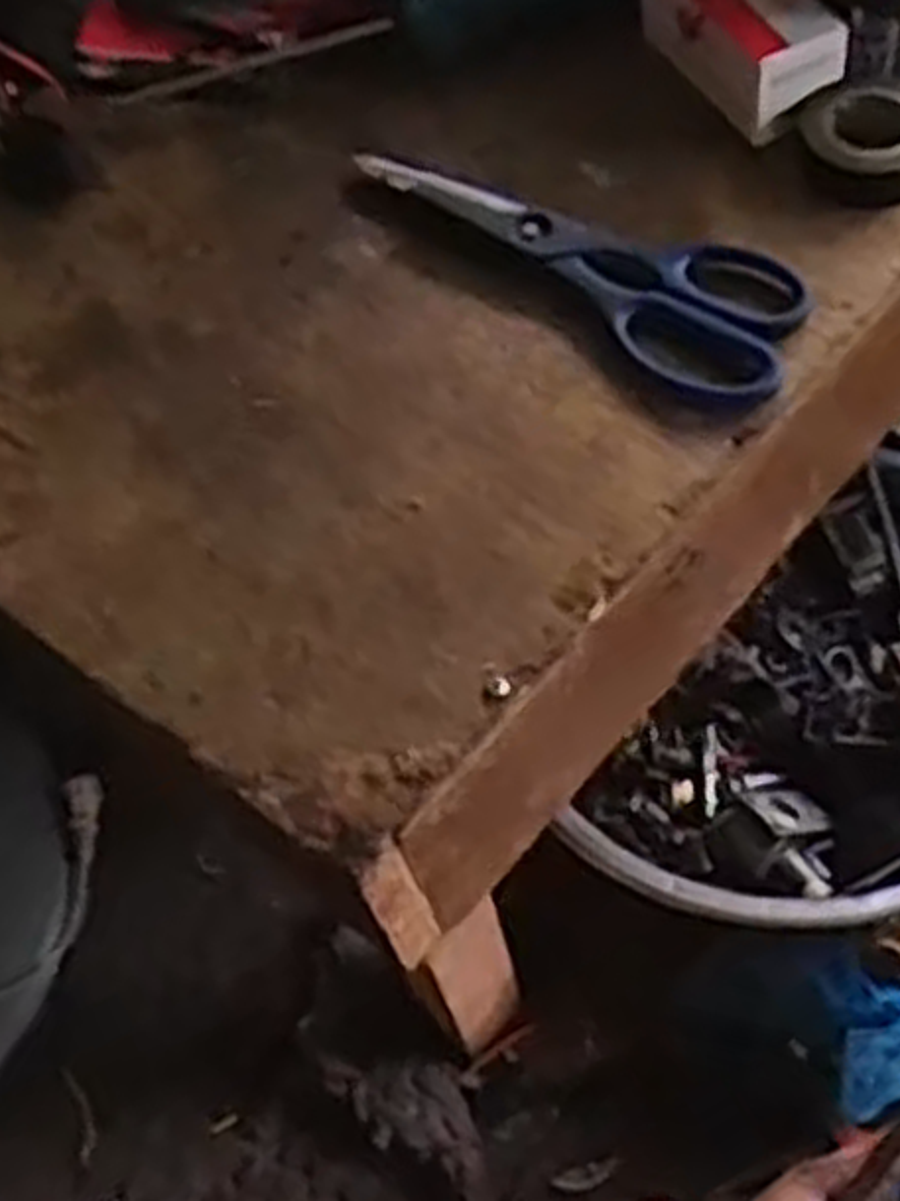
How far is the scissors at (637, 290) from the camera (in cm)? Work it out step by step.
Opposite edges: (352, 161), (798, 330)
True span across the line of sight ≈ 19.1 cm
Apparent span = sqrt((798 - 352)^2 + (330 - 161)^2) = 477 px
Focal length ≈ 1500 px
Depth = focal length * true span / apparent span = 1500 * 19.1 / 477 = 60.1 cm
